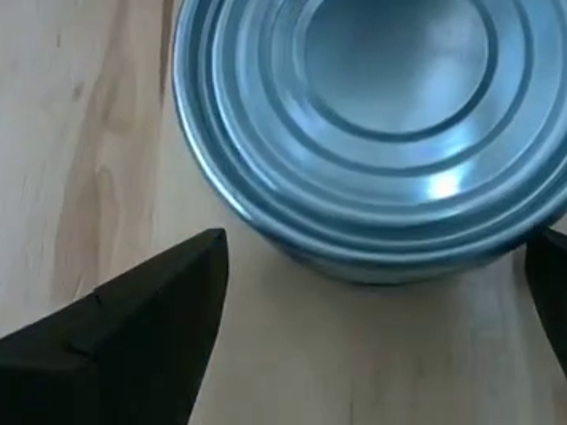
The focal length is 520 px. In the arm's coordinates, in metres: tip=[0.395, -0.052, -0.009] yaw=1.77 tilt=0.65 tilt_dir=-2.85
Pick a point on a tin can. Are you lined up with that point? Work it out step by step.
Tin can: pixel (401, 66)
Going straight down, the gripper lands at: (381, 246)
Gap right in the picture ≈ 0.004 m
Gap up in the picture ≈ 0.029 m
Picture right, in the arm's axes = (cos(yaw), sin(yaw)) = (cos(1.77), sin(1.77)) = (-0.198, 0.980)
Picture up, in the arm's axes = (-sin(yaw), cos(yaw)) = (-0.980, -0.198)
Move = gap right × picture right + gap up × picture up = 0.004 × (-0.198, 0.980) + 0.029 × (-0.980, -0.198) = (-0.029, -0.002) m
New position = tip + move = (0.395, -0.052) + (-0.029, -0.002) = (0.366, -0.054) m
Length of the move = √((-0.029)² + (-0.002)²) = 0.029 m
Lined up (within 0.02 m)? 0.029 ≥ 0.02, so no
